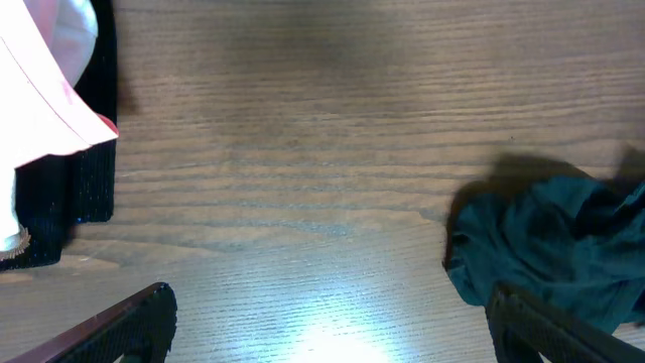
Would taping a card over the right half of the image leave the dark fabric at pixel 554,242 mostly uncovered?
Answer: No
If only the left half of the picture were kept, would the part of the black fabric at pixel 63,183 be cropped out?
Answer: No
